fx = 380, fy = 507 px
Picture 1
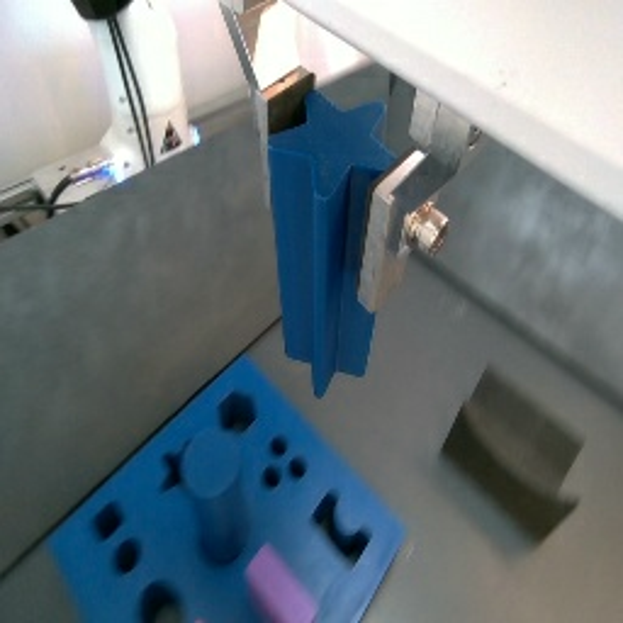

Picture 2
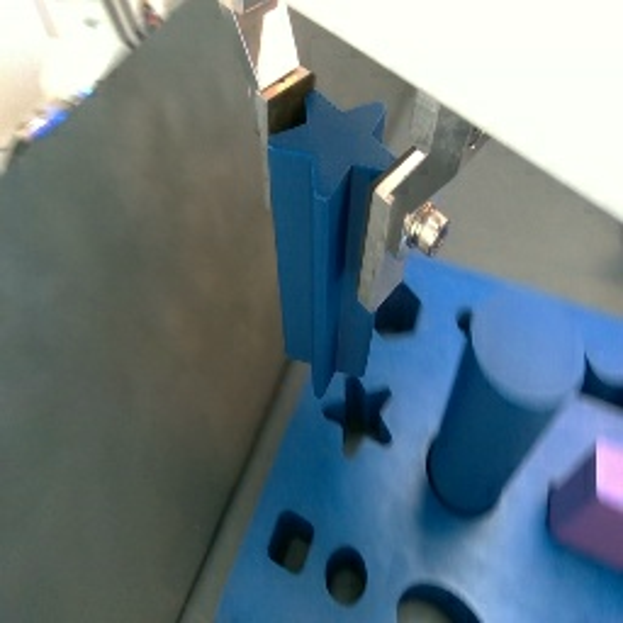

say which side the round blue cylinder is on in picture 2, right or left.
Right
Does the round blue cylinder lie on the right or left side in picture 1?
Left
